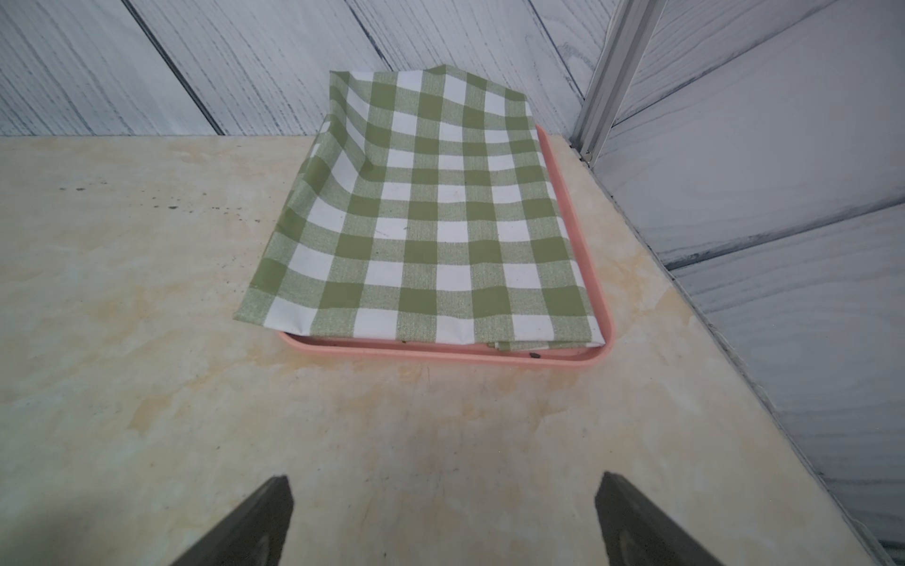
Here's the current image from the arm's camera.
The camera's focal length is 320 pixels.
hand lateral shift for the tray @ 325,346: 2.7 in to the left
forward distance from fingertips along the tool axis to the tray: 3.4 in
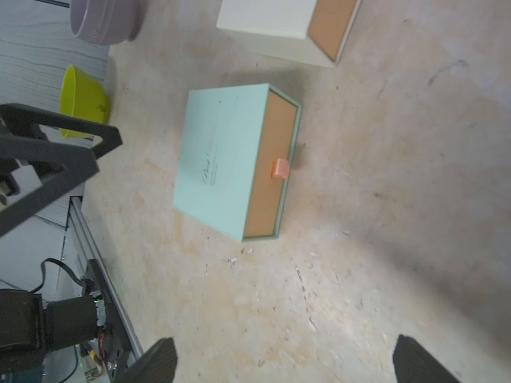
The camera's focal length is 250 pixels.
forward distance from fingertips along the tool axis to the box @ 289,6: 4.4 in
